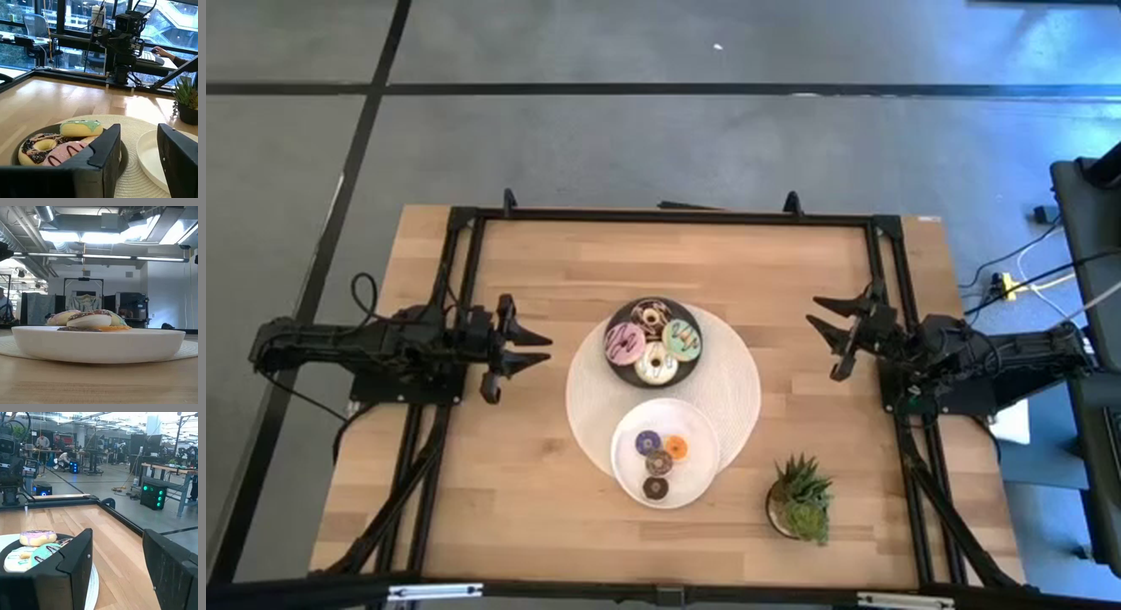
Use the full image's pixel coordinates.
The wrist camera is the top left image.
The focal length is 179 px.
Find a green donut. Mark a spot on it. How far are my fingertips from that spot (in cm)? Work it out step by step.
Where the fingertips would meet: at (140, 132), depth ~ 11.0 cm
Green donut: at (81, 127), depth ~ 32.7 cm
Forward = object depth - fingertip depth = 32.7 - 11.0 = 21.7 cm
Right of the fingertips ~ -8.8 cm
Down from the fingertips ~ 3.1 cm
Total distance = sqrt(forward**2 + right**2 + down**2) = sqrt(21.7**2 + (-8.8)**2 + 3.1**2) = 23.6 cm
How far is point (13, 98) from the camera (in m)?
0.528
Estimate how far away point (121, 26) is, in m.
0.576
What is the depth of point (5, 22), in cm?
311.6
